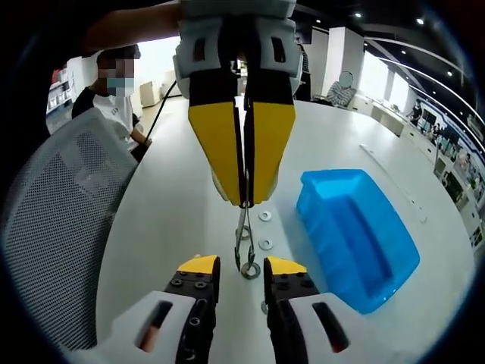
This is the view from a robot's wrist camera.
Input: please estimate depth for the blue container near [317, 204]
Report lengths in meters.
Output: 0.151 meters
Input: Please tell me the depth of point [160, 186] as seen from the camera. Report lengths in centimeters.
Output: 22.7 centimeters
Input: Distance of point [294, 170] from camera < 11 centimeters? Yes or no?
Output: No
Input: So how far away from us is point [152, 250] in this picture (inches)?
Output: 5.9 inches
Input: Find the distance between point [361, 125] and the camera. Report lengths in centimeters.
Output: 55.5 centimeters
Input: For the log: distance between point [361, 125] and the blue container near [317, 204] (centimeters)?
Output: 68.8 centimeters
